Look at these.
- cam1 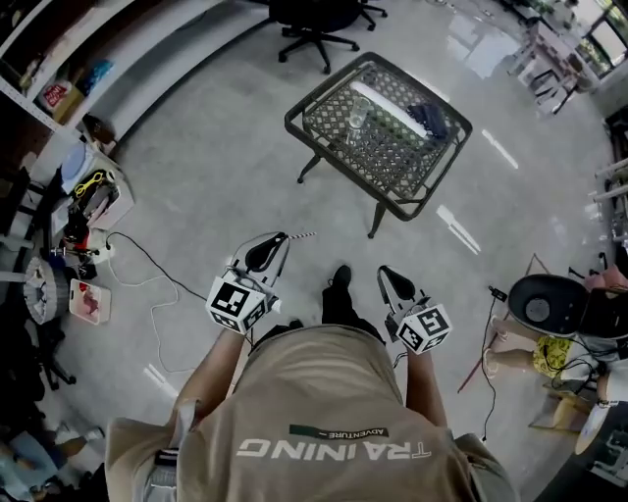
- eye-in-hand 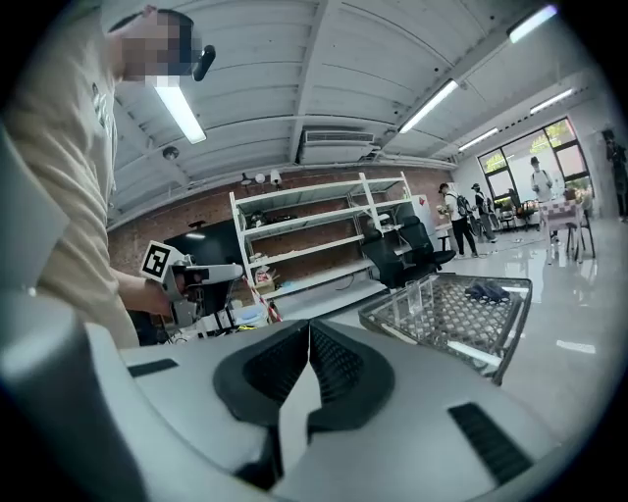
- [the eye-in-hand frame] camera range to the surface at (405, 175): 3.2 meters
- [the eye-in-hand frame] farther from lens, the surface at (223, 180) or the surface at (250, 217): the surface at (223, 180)
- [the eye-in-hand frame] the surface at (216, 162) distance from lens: 2.1 meters
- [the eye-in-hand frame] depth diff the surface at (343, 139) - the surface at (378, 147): -0.5 meters
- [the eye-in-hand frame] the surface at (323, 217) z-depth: 2.1 meters
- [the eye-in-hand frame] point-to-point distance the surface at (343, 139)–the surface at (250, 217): 1.9 meters
